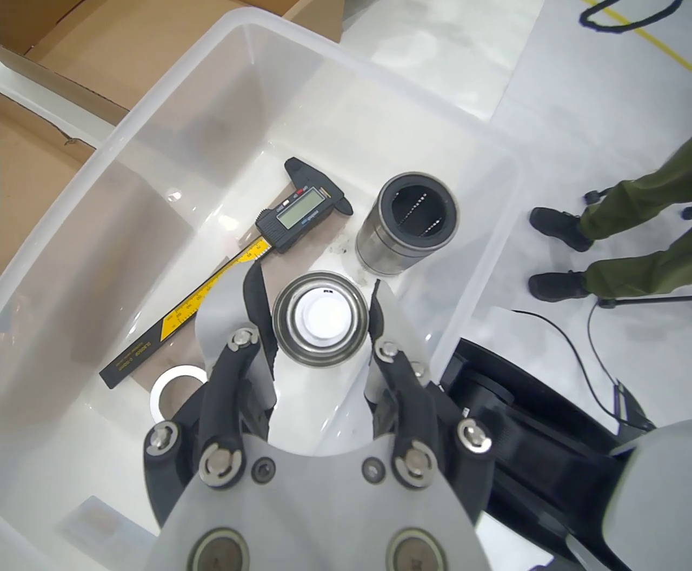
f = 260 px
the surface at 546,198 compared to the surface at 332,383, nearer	The surface at 332,383
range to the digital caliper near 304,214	21 centimetres
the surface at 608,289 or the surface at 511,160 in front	The surface at 511,160
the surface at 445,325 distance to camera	12 centimetres
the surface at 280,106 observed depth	20 centimetres
